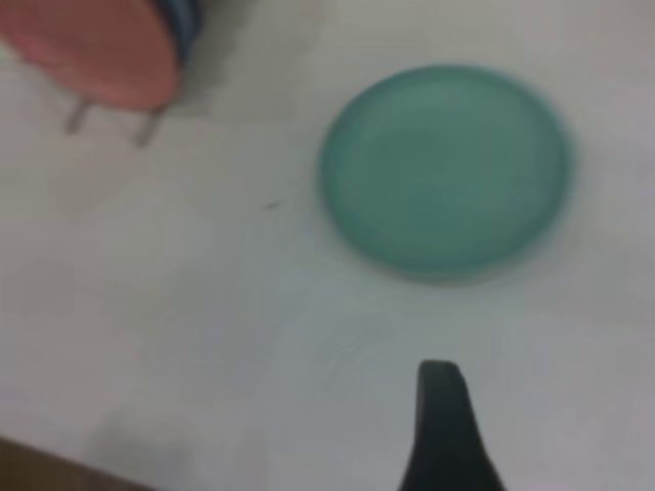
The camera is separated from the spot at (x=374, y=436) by 432 mm.
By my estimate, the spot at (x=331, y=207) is 518 mm from the camera.
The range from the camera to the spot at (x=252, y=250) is 522 mm.
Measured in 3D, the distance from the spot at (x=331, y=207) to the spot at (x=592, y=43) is 269 mm.
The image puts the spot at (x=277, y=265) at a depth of 510 mm.
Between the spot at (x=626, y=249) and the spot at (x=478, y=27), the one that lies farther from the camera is the spot at (x=478, y=27).
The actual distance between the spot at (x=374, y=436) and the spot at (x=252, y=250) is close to 184 mm.
